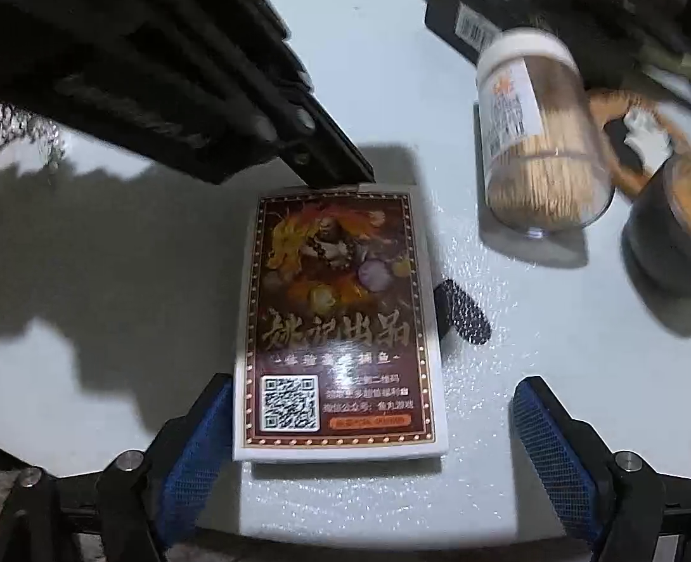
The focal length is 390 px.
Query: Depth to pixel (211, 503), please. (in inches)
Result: 4.1 in from the camera.
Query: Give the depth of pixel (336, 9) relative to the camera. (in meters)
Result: 0.225 m or so.
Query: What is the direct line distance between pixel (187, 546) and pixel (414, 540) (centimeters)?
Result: Close to 7.3 cm.
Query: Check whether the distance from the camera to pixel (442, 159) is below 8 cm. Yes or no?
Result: no
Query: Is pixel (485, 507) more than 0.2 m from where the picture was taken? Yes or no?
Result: no
